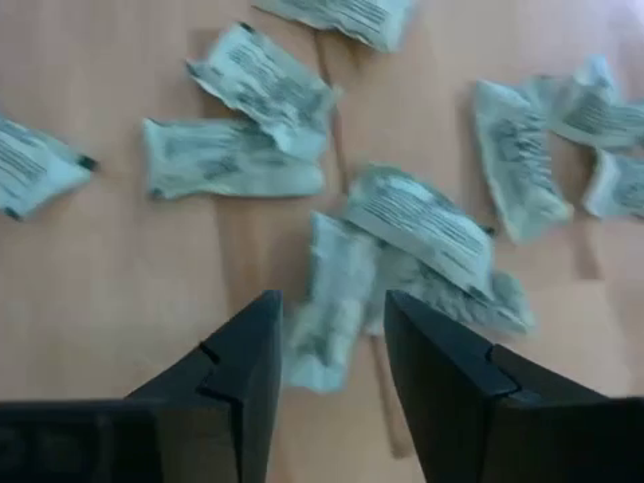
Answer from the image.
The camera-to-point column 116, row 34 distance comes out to 0.147 metres.
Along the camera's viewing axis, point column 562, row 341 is 0.153 metres out.
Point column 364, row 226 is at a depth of 0.138 metres.
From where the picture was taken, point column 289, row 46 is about 0.155 metres away.
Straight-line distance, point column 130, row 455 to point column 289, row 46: 0.148 metres.
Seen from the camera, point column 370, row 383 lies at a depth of 0.142 metres.
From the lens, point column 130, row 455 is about 0.036 metres away.
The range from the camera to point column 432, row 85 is 0.161 metres.
